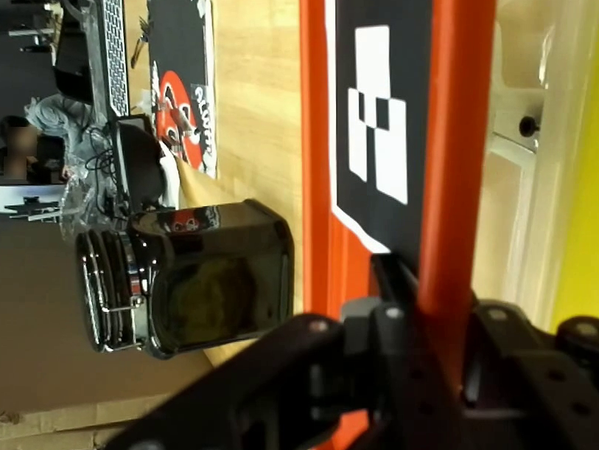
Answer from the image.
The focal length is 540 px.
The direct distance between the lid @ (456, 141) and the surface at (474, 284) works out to 8 inches.
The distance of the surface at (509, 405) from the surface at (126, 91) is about 43 inches.
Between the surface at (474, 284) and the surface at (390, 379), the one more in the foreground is the surface at (390, 379).
